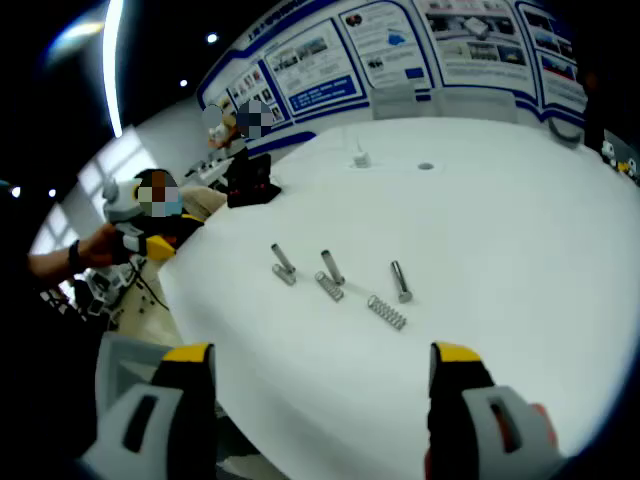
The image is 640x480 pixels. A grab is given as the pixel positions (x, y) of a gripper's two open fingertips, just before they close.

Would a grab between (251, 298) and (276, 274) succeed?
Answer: No

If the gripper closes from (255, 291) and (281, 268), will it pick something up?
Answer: No

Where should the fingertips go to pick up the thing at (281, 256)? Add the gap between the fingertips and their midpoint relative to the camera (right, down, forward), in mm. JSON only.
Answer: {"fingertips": [[270, 273], [289, 246]], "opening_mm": 56, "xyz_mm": [-68, 18, 325]}

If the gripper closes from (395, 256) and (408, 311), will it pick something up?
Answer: Yes

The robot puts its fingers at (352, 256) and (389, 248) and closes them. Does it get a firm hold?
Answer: No

